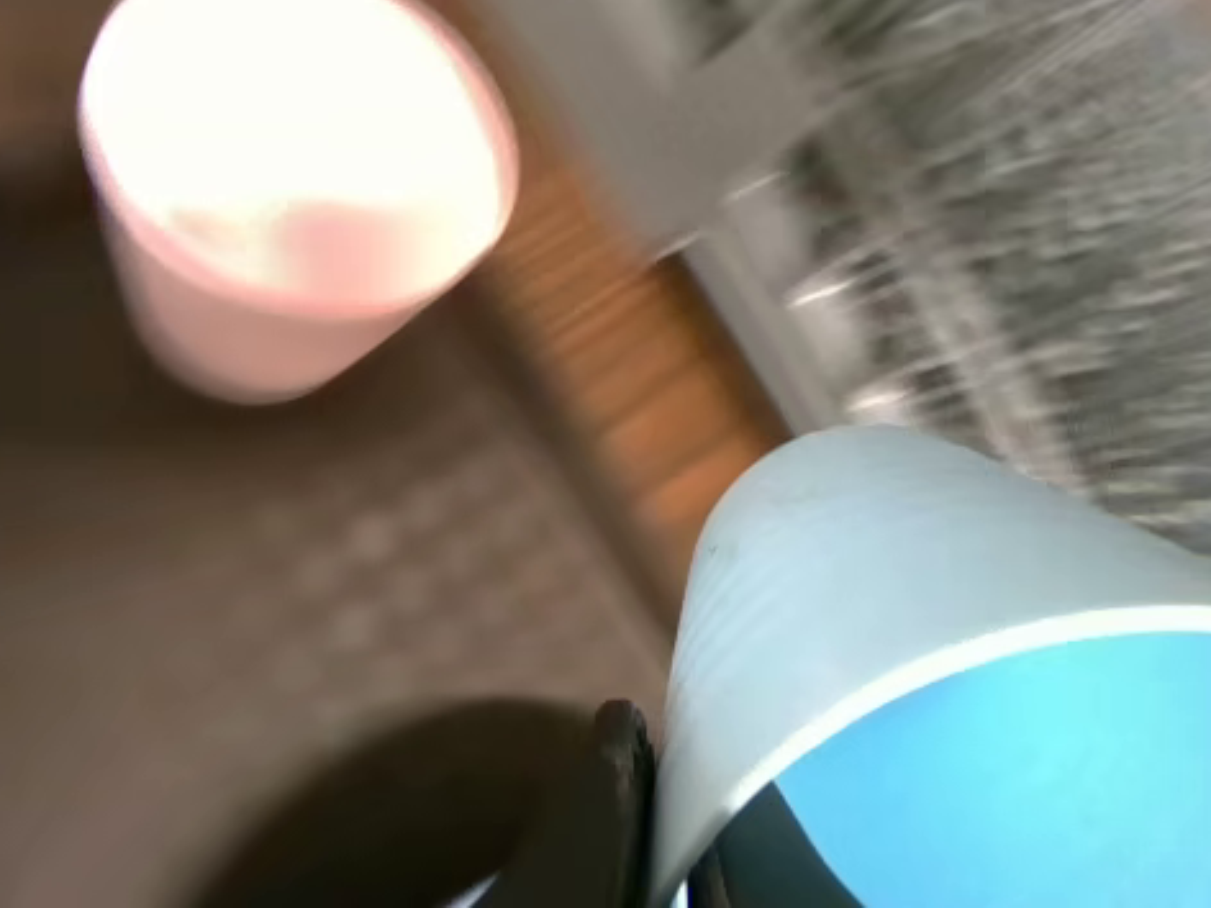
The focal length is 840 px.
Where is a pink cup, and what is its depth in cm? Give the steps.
Position in the image: (209, 96)
Edges: (98, 193), (514, 193)
Size in the image = 514 − 98 = 416 px
True size ≈ 7.8 cm
Depth = focal length × true size ÷ size in the image = 840 × 7.8 ÷ 416 = 15.8 cm
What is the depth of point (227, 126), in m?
0.173
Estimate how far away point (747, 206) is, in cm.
26.7
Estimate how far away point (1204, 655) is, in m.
0.095
